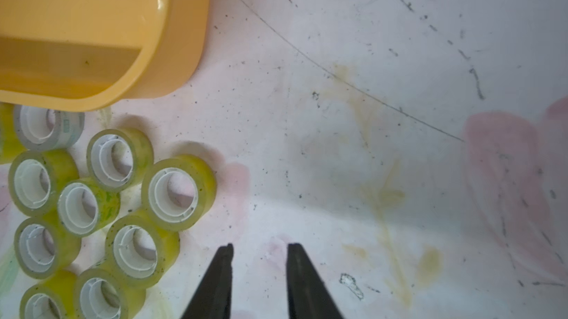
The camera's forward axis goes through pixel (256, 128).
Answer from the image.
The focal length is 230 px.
Query: What translation, in centimeters, carries the fingertip point onto the green-printed roll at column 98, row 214? Express it along the camera axes: x forward, y left, z up.
Result: (7.4, 11.5, -0.9)
